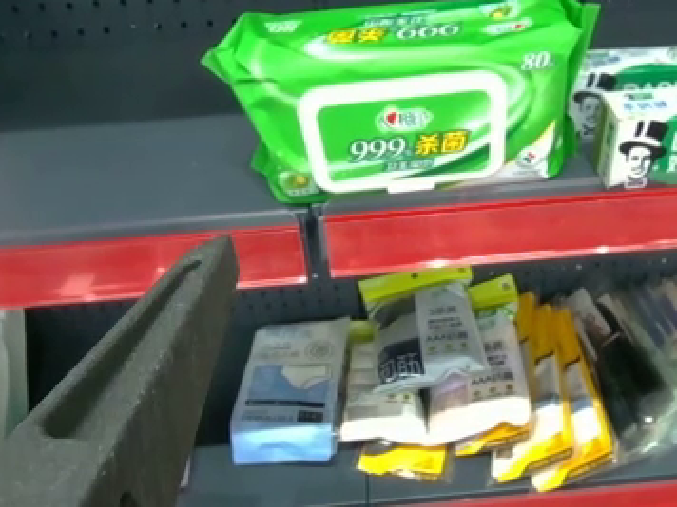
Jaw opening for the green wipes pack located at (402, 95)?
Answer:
About 0.107 m.
